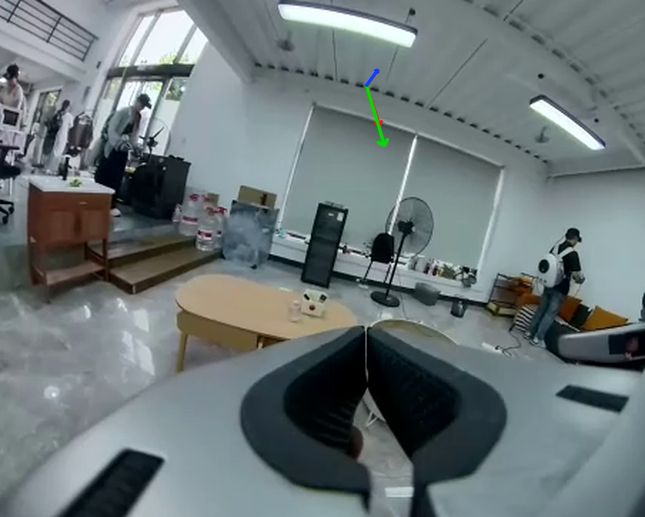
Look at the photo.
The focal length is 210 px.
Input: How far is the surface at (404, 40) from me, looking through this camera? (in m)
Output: approximately 1.14 m
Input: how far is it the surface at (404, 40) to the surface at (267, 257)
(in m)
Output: approximately 3.21 m
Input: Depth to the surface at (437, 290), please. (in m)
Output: approximately 3.06 m
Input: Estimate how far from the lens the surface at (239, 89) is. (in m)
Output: approximately 2.92 m
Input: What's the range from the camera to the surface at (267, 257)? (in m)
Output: approximately 3.39 m
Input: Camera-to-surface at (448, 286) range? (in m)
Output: approximately 3.30 m
